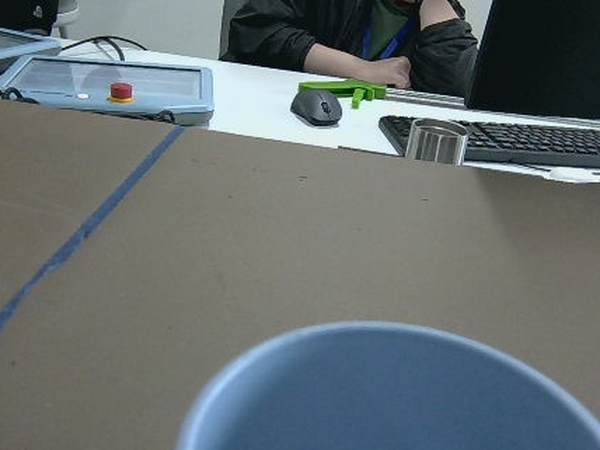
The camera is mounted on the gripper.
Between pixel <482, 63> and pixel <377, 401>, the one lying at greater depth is pixel <482, 63>.
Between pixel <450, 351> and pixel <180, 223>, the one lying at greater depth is pixel <180, 223>.
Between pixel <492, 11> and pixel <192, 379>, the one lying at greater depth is pixel <492, 11>.
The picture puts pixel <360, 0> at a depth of 1.32 m.
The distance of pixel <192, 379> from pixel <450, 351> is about 0.17 m.
